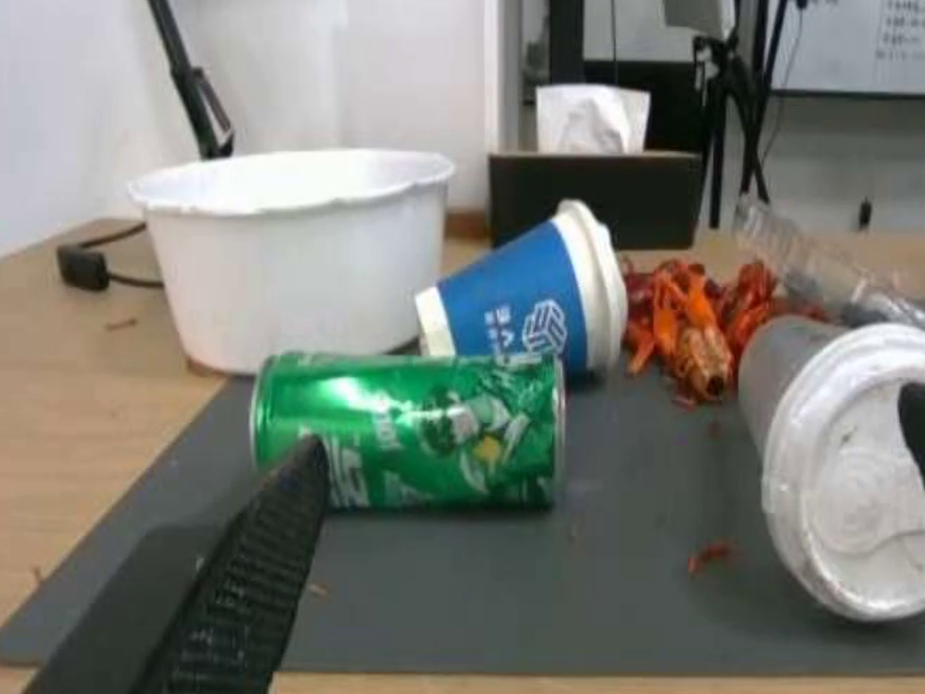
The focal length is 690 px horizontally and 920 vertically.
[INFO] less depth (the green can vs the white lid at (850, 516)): the white lid
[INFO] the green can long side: 14.2 cm
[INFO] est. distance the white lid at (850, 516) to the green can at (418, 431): 17.9 cm
